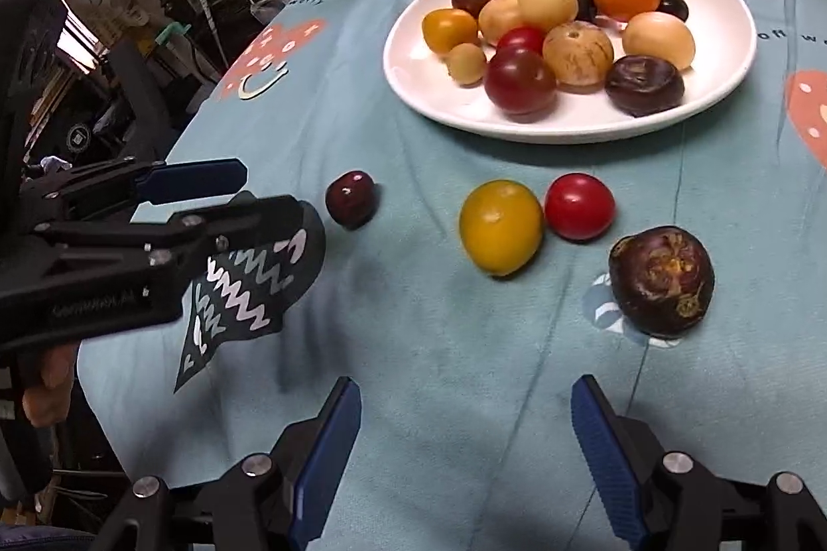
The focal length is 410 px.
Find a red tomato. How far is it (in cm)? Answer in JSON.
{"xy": [578, 204], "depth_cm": 16.9}
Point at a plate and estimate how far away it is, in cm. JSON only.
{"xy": [722, 22], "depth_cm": 18.9}
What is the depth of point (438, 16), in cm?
23.8
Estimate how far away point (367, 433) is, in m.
0.178
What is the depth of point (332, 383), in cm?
19.4
